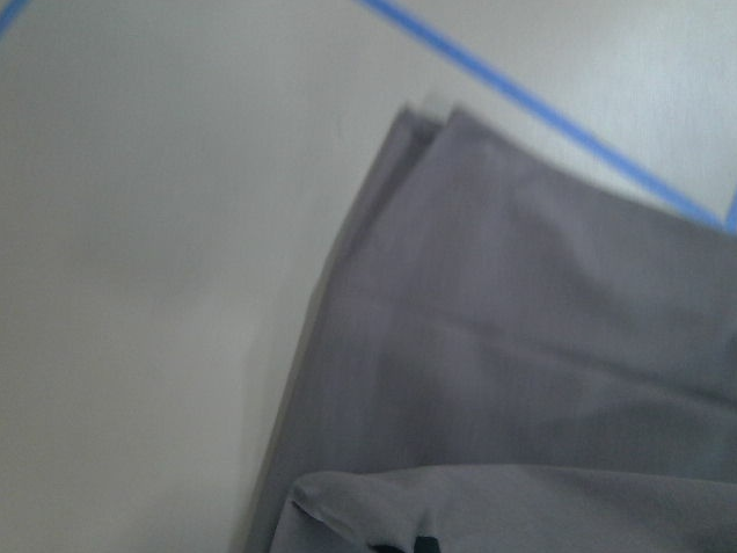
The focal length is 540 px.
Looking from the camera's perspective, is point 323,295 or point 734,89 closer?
point 323,295

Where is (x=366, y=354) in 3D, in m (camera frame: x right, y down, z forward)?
(-0.001, 0.041, 0.283)

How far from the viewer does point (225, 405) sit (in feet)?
0.891

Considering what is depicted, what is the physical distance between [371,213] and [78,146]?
0.153 metres

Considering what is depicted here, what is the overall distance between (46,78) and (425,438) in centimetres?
26.7

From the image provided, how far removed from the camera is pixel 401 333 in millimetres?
286

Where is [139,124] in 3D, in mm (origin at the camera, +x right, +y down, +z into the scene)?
(-118, -78, 279)

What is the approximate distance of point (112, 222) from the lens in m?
0.272

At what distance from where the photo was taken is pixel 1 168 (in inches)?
10.48

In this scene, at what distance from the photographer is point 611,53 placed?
1.065ft

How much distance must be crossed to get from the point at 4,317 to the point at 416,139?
0.746 feet

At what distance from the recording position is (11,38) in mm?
273

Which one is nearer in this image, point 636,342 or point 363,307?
point 363,307

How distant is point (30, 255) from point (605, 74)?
0.332 meters

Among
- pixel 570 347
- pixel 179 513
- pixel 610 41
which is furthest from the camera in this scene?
pixel 610 41

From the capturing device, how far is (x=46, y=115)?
272 millimetres

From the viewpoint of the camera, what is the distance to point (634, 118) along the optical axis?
323mm

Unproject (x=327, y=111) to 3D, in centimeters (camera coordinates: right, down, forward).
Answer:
(-2.2, -9.0, 29.5)

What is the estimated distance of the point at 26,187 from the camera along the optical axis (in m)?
0.267

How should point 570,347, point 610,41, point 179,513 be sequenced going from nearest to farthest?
point 179,513
point 570,347
point 610,41

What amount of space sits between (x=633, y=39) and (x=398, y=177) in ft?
0.569

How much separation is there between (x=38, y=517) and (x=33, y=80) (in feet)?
0.704

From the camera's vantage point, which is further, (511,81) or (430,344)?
(511,81)
